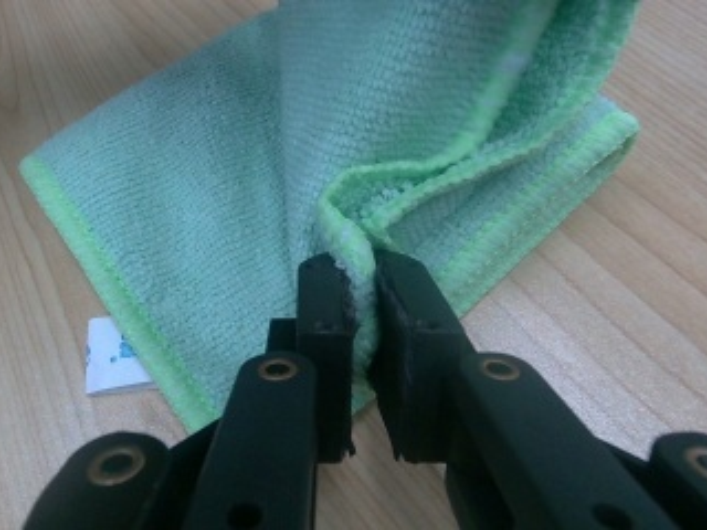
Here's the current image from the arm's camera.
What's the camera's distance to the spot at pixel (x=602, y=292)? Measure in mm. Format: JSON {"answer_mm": 116}
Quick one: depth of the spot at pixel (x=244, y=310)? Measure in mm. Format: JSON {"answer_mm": 100}
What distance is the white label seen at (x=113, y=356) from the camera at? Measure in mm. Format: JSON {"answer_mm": 124}
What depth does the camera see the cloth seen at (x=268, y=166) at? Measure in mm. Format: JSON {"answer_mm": 122}
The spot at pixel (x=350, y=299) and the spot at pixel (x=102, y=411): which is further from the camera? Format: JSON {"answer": "spot at pixel (x=102, y=411)"}
